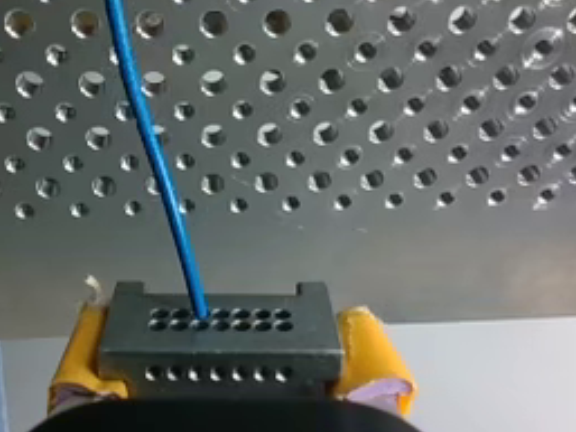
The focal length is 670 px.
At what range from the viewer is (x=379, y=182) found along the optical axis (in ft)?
0.858

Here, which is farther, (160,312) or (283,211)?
(283,211)

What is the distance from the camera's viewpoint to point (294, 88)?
231 mm

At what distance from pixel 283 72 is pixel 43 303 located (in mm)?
137

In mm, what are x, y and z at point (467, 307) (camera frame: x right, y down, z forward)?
(79, 41, 309)

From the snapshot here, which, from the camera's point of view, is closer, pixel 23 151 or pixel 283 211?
pixel 23 151

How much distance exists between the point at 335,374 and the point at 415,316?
0.646 feet

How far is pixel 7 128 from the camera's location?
0.222 metres

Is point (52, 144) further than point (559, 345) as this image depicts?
No

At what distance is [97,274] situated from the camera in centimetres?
26.6

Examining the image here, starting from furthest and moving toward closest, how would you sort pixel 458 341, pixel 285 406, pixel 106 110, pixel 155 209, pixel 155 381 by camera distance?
pixel 458 341
pixel 155 209
pixel 106 110
pixel 155 381
pixel 285 406

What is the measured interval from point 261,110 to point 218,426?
0.166 meters

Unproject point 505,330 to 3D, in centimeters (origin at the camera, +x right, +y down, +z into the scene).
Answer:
(20.4, 10.8, 66.2)

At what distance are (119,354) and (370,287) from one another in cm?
19.3

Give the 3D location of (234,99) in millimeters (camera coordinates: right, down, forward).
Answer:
(-18, -40, 230)

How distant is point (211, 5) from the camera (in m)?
0.210

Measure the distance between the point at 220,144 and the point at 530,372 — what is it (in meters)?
0.546

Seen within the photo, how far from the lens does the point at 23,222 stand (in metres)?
0.246

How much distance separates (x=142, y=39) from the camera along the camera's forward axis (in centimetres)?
21.2

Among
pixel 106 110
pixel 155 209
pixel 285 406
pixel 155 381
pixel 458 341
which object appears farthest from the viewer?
pixel 458 341

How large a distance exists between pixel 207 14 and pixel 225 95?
0.028 meters

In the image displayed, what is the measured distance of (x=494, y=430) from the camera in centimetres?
71.7

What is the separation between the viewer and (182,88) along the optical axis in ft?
0.738
